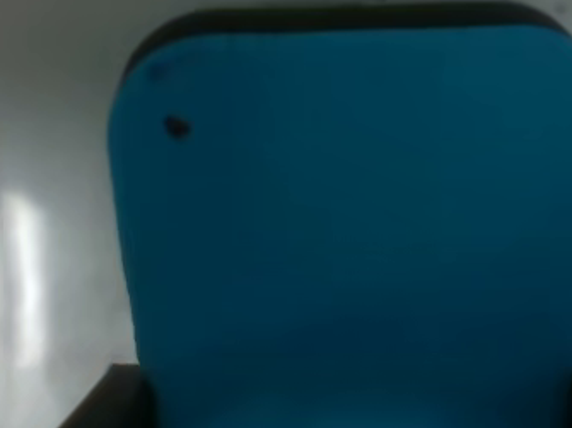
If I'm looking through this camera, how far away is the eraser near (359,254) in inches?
roughly 4.2 inches
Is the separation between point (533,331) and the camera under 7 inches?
yes
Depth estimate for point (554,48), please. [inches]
roughly 3.9 inches
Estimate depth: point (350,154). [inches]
roughly 4.1 inches
